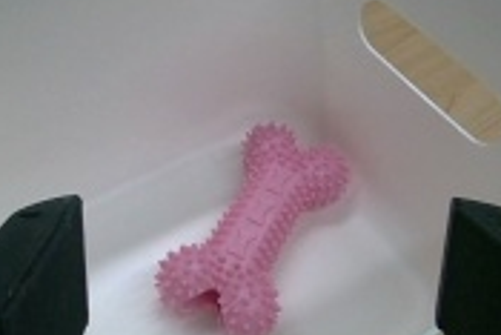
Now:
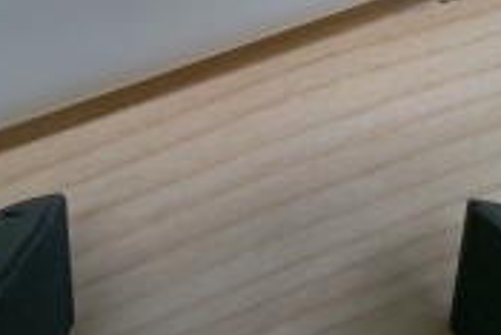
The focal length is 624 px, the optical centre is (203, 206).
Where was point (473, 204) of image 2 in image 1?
on the gripper
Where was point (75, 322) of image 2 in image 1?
on the gripper
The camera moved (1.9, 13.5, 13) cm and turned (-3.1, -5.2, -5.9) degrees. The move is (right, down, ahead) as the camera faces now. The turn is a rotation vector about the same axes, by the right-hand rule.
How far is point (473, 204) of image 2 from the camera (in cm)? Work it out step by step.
Same point in image 1: it moves with the camera, so can't triangulate
Depth ≈ 9.0 cm
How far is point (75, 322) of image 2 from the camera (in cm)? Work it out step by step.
Same point in image 1: it moves with the camera, so can't triangulate
Depth ≈ 10.7 cm
